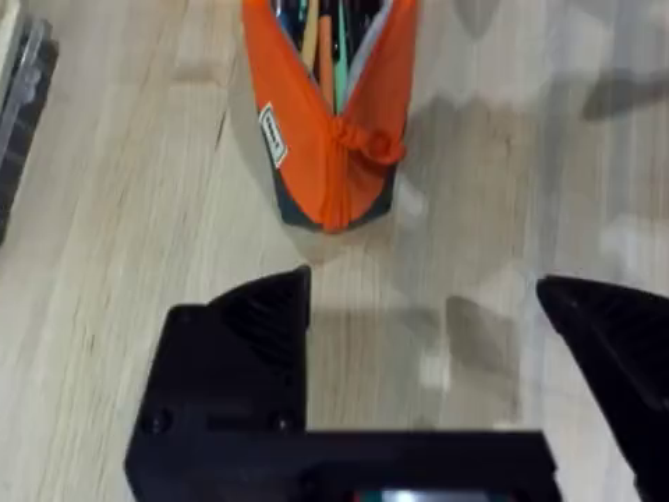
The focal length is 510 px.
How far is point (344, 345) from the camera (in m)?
0.343
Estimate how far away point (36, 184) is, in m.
0.374
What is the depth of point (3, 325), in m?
0.351
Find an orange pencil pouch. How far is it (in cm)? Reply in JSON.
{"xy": [335, 151], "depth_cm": 28.2}
